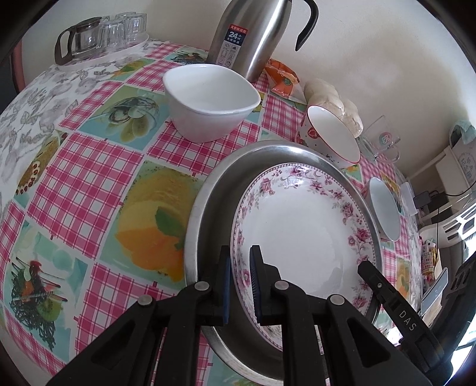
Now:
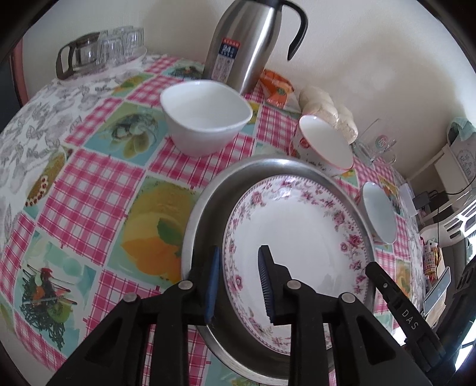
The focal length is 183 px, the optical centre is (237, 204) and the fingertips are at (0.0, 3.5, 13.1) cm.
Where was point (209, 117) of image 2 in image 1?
[214, 101]
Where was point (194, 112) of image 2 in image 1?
[199, 94]
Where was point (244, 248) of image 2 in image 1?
[252, 240]
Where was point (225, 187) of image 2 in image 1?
[232, 172]
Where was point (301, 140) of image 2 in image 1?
[309, 130]
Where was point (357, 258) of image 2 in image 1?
[364, 253]
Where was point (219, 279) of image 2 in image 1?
[230, 276]
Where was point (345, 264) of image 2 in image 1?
[353, 259]
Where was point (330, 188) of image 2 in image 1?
[339, 180]
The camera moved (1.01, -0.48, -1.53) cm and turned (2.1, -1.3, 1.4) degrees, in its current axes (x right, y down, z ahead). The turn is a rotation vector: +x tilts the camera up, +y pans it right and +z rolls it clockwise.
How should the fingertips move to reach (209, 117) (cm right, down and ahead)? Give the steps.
Match in image 1: (214, 101)
Lens distortion: too large to triangulate
Depth by eye ≈ 26.6 cm
Right of the camera ≈ -4.4 cm
Down from the camera ≈ -13.8 cm
From the fingertips = (right, down, depth) − fingertips = (-4.4, -13.8, 26.6) − (0.0, 3.5, 13.1) = (-4.4, -17.3, 13.5) cm
Is that point where the fingertips would close? no
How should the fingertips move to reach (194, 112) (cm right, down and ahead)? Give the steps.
Match in image 1: (199, 94)
Lens distortion: too large to triangulate
Depth by eye ≈ 25.4 cm
Right of the camera ≈ -6.7 cm
Down from the camera ≈ -14.4 cm
From the fingertips = (right, down, depth) − fingertips = (-6.7, -14.4, 25.4) − (0.0, 3.5, 13.1) = (-6.7, -17.9, 12.3) cm
Is that point where the fingertips would close? no
